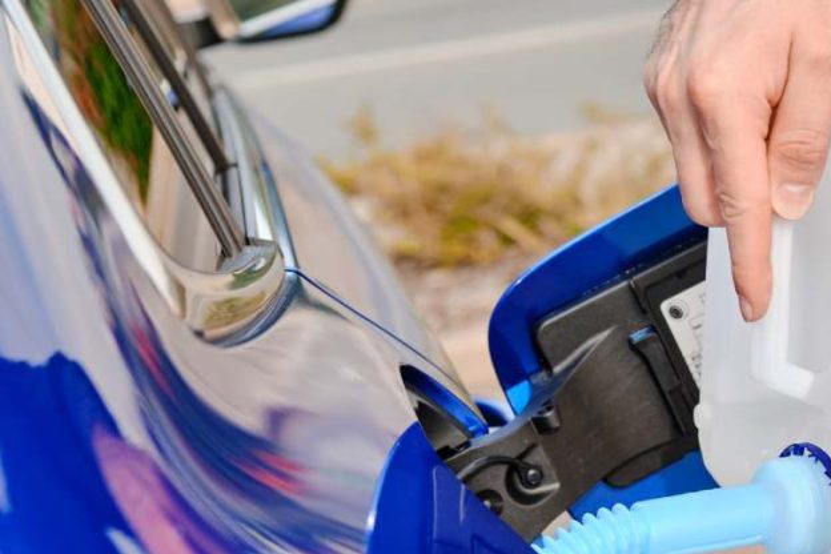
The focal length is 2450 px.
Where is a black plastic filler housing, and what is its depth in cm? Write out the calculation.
Location: (593, 401)
Opposite edges: (501, 516), (702, 240)
Size in pixels = √((702 - 501)² + (516 - 240)²) = 341 px
True size ≈ 18.5 cm
Distance = focal length · true size / size in pixels = 2450 · 18.5 / 341 = 132.9 cm
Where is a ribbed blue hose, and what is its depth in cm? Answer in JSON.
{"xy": [665, 534], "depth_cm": 102.5}
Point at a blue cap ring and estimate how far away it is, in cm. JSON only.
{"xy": [830, 473], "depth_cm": 108.8}
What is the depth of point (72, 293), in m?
1.003
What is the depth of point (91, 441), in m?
0.939
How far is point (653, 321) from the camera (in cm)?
132.4
